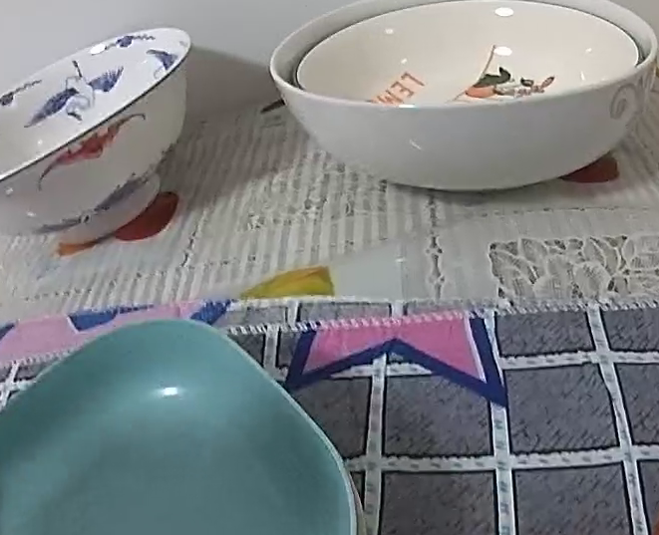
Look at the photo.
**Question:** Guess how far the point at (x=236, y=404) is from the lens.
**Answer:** 0.193 meters

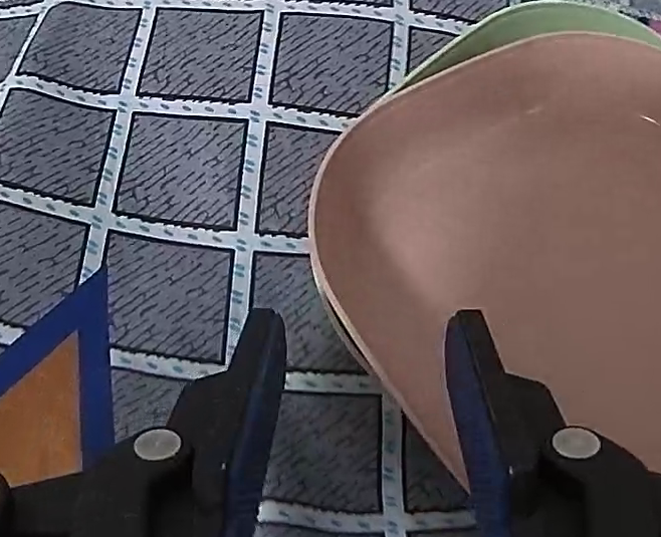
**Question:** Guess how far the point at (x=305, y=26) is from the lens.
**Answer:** 0.189 meters

